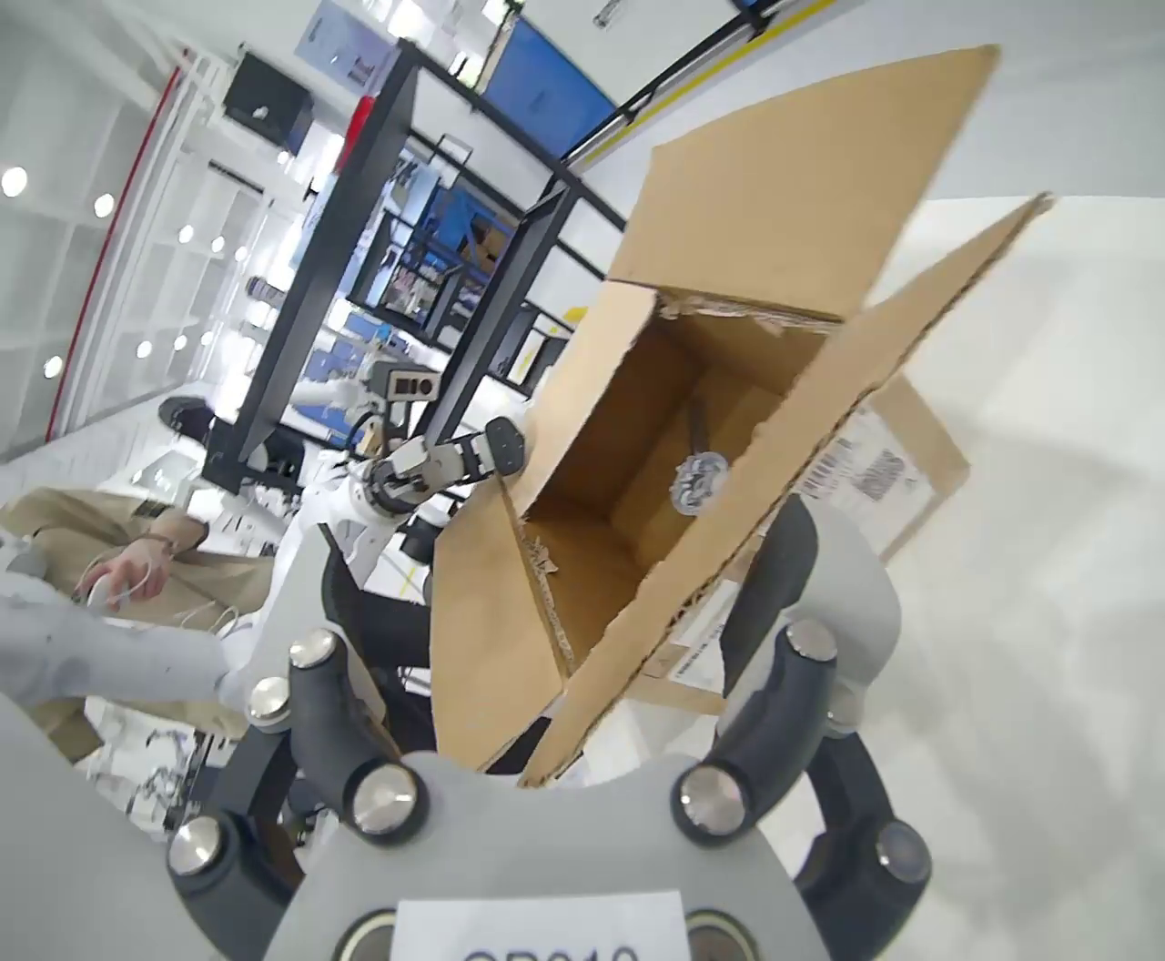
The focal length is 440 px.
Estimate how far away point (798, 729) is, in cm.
6.2
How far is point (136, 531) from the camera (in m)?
0.72
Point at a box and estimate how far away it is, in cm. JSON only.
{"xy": [730, 328], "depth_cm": 35.1}
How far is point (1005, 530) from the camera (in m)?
0.23
